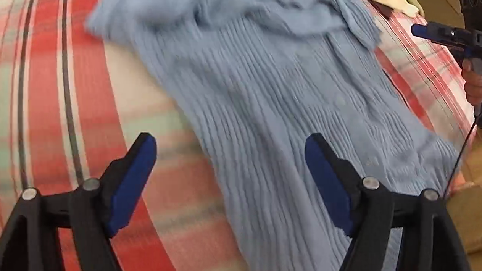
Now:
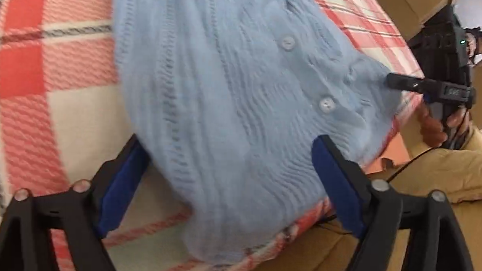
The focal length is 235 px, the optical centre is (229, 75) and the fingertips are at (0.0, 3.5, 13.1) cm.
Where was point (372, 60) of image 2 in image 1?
[438, 139]
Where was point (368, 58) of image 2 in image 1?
[435, 138]
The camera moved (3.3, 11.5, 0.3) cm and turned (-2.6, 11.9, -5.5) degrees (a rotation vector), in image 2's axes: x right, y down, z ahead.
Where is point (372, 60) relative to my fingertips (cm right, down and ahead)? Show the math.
In image 1: (438, 139)
Lens distortion: too large to triangulate
Estimated depth: about 25.4 cm
Right of the camera: about 17.8 cm
Down from the camera: about -1.9 cm
From the fingertips = (right, down, depth) - fingertips = (17.8, -1.9, 25.4) - (0.0, 3.5, 13.1) = (17.8, -5.4, 12.3) cm
Would closing now pinch that exact spot? no
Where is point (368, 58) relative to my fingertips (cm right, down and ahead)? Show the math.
In image 1: (435, 138)
Lens distortion: too large to triangulate
Estimated depth: about 25.4 cm
Right of the camera: about 17.2 cm
Down from the camera: about -2.0 cm
From the fingertips = (right, down, depth) - fingertips = (17.2, -2.0, 25.4) - (0.0, 3.5, 13.1) = (17.2, -5.5, 12.3) cm
Would closing now pinch that exact spot? no
